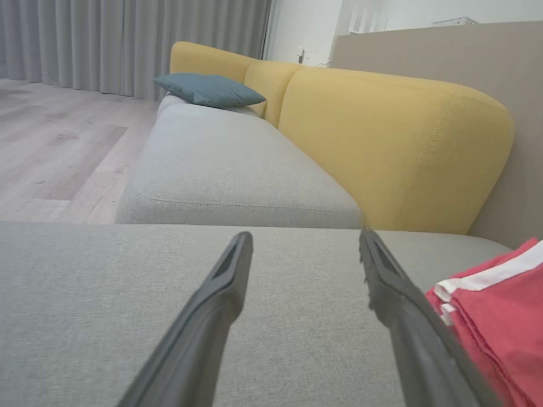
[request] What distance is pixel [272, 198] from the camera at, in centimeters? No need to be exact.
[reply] ~62 centimeters
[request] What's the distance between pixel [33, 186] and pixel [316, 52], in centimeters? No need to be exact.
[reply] ~176 centimeters
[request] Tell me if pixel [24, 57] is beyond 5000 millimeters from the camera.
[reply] no
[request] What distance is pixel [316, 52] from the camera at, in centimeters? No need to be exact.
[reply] ~193 centimeters
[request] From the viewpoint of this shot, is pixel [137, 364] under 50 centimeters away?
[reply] yes
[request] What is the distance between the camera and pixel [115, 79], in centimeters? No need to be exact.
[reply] ~319 centimeters
